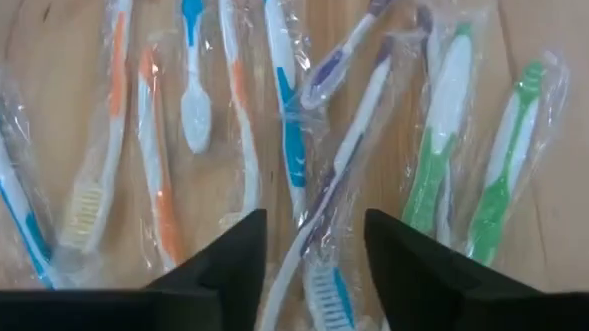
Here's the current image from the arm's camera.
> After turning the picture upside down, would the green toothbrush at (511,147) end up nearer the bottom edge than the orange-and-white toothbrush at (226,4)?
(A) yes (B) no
(B) no
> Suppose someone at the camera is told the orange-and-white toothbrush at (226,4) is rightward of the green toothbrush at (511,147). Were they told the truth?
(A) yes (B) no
(B) no
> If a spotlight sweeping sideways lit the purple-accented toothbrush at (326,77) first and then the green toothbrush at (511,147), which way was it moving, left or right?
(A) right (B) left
(A) right
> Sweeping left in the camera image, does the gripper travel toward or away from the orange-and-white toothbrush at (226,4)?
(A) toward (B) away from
(A) toward
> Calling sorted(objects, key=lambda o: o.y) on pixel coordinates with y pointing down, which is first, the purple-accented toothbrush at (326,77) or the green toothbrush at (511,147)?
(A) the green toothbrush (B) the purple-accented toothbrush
(B) the purple-accented toothbrush
